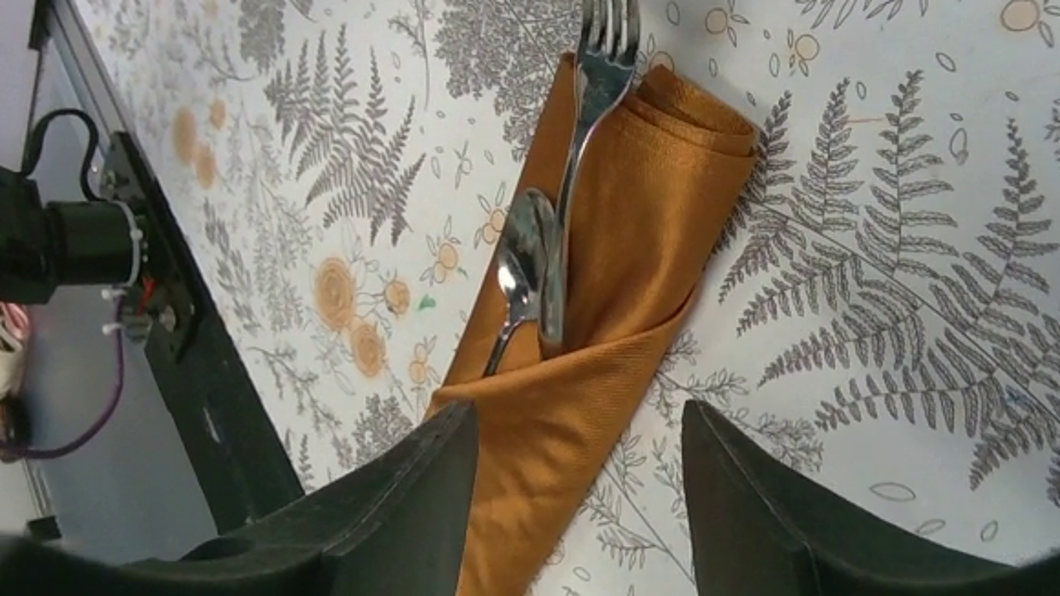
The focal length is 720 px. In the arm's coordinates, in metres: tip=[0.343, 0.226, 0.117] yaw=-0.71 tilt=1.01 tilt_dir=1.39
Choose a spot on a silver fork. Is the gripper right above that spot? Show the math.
Silver fork: at (609, 35)
Spot straight below the gripper: (783, 373)
Error right in the picture ~ -0.030 m
Error up in the picture ~ 0.098 m
Picture right, in the arm's axes = (cos(yaw), sin(yaw)) = (cos(-0.71), sin(-0.71)) = (0.758, -0.652)
Picture up, in the arm's axes = (-sin(yaw), cos(yaw)) = (0.652, 0.758)
Move = error right * picture right + error up * picture up = -0.030 * (0.758, -0.652) + 0.098 * (0.652, 0.758) = (0.041, 0.094) m
Target = tip + move = (0.343, 0.226) + (0.041, 0.094) = (0.384, 0.320) m
Length of the move = sqrt(0.041**2 + 0.094**2) = 0.103 m
Lined up (within 0.02 m)? 0.103 >= 0.02, so no
